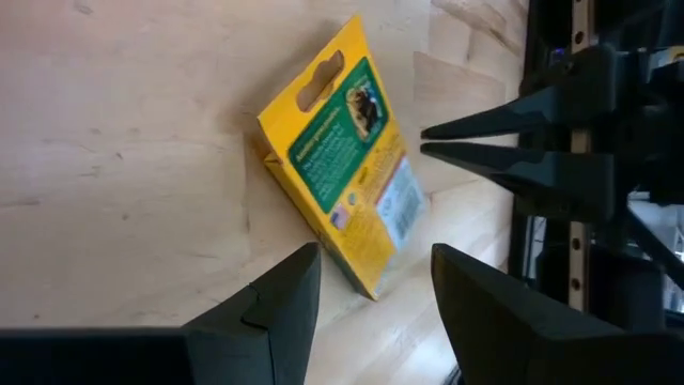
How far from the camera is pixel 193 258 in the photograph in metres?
0.127

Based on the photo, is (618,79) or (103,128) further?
(618,79)

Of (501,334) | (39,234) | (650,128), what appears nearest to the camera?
(501,334)

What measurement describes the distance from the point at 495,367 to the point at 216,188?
108 millimetres

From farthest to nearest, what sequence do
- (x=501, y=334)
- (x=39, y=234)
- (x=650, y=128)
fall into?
(x=650, y=128) → (x=39, y=234) → (x=501, y=334)

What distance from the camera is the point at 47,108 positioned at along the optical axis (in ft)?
0.295

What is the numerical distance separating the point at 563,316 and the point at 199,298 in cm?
11.6

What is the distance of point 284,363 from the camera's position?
69mm

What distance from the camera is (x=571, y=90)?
0.165 metres

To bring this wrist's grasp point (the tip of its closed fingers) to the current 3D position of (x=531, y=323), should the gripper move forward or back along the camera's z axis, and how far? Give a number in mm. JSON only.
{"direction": "back", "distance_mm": 50}

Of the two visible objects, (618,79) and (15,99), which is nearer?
(15,99)

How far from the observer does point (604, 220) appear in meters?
0.151

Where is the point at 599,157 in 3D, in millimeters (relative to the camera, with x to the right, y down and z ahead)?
(114, -17, 154)

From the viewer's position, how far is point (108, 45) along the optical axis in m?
0.098

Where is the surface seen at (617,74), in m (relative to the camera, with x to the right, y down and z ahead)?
(0.124, -0.055, 0.155)

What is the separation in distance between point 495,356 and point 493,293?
1.2cm

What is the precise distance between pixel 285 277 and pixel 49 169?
72 millimetres

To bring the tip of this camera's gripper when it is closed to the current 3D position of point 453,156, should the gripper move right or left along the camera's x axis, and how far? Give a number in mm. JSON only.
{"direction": "right", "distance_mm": 44}

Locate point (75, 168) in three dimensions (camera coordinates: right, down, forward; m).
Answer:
(-0.076, -0.008, 0.097)

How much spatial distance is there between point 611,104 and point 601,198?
0.043 metres

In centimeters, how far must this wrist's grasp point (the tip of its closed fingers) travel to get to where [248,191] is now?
6.2

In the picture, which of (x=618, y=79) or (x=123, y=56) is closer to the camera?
(x=123, y=56)

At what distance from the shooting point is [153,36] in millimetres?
107

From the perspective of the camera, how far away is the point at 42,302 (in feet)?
0.314

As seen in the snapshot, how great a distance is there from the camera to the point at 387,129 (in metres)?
0.181

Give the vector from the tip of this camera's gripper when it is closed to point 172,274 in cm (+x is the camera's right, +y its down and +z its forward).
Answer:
(-7.1, 0.9, 1.2)

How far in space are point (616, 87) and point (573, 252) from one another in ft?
0.268
